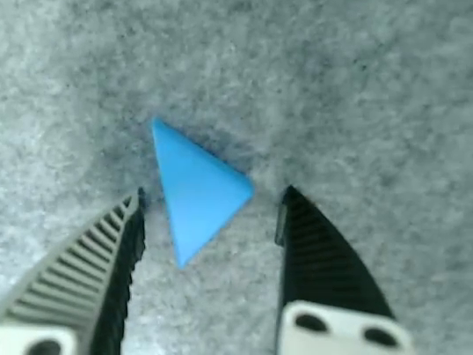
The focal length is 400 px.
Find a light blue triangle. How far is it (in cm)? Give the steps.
Pixel: (200, 188)
Edge pixels: (163, 193), (247, 177)
Apparent size = sqrt((247 - 163)^2 + (193 - 177)^2) = 86 px
Actual size: about 2.4 cm
Distance = focal length * actual size / apparent size = 400 * 2.4 / 86 = 11.2 cm
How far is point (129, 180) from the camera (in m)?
0.11
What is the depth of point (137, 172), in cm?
11.3
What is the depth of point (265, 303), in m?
0.14
